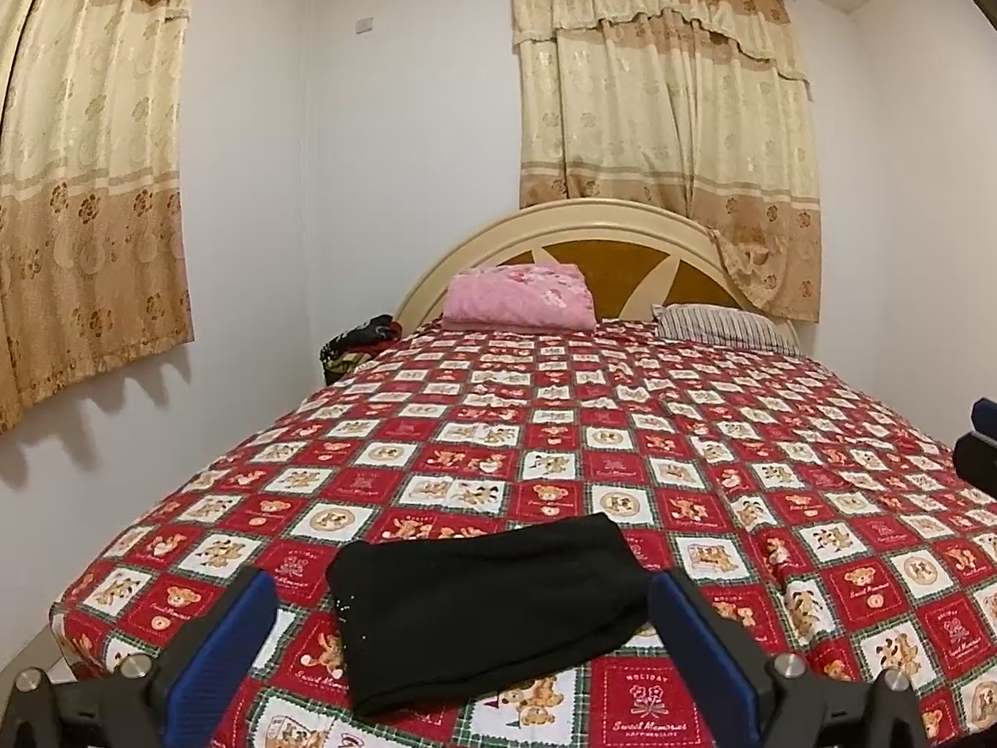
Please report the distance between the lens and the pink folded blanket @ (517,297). It's roughly 1558 millimetres from the lens.
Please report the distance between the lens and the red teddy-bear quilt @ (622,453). It's roughly 646 millimetres from the lens.
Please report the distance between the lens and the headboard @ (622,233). It's roughly 1698 millimetres from the lens.
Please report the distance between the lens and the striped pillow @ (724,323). It's roughly 1469 millimetres from the lens.
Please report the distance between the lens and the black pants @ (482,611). It's roughly 342 millimetres from the lens.
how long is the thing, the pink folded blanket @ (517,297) It measures roughly 556 millimetres.
